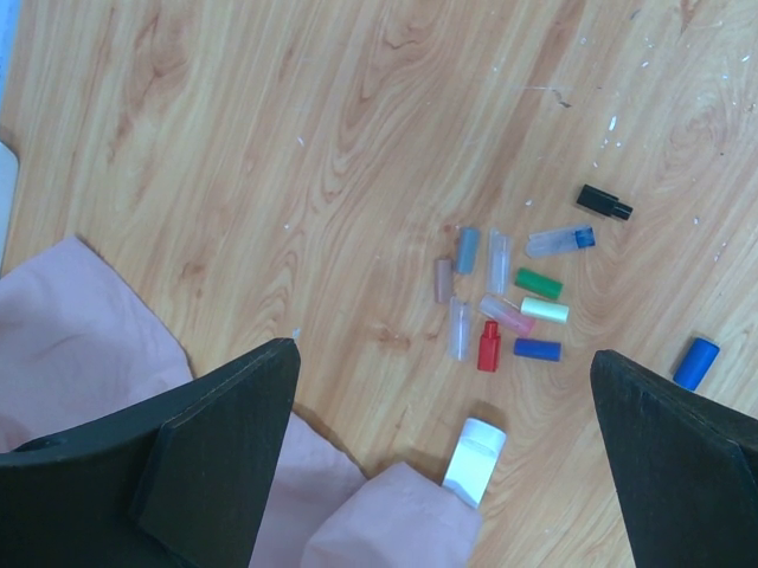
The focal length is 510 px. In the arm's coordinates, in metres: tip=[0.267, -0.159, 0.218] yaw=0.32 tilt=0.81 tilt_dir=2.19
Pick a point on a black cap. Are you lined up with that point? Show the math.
Black cap: at (604, 201)
Spot straight below the gripper: (535, 287)
Error right in the image ~ 0.040 m
Error up in the image ~ 0.055 m
Image right, in the arm's axes = (cos(yaw), sin(yaw)) = (cos(0.32), sin(0.32)) = (0.949, 0.315)
Image up, in the arm's axes = (-sin(yaw), cos(yaw)) = (-0.315, 0.949)
Move = error right * image right + error up * image up = 0.040 * (0.949, 0.315) + 0.055 * (-0.315, 0.949) = (0.021, 0.065) m
New position = tip + move = (0.267, -0.159) + (0.021, 0.065) = (0.288, -0.094) m
Distance to move = sqrt(0.021**2 + 0.065**2) = 0.068 m
Lined up (within 0.02 m)? 0.068 >= 0.02, so no
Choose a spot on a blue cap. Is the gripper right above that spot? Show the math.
Blue cap: at (695, 363)
Spot straight below the gripper: (535, 287)
Error right in the image ~ 0.099 m
Error up in the image ~ -0.042 m
Image right, in the arm's axes = (cos(yaw), sin(yaw)) = (cos(0.32), sin(0.32)) = (0.949, 0.315)
Image up, in the arm's axes = (-sin(yaw), cos(yaw)) = (-0.315, 0.949)
Move = error right * image right + error up * image up = 0.099 * (0.949, 0.315) + (-0.042) * (-0.315, 0.949) = (0.107, -0.009) m
New position = tip + move = (0.267, -0.159) + (0.107, -0.009) = (0.374, -0.168) m
Distance to move = sqrt(0.107**2 + (-0.009)**2) = 0.107 m
Lined up (within 0.02 m)? 0.107 >= 0.02, so no
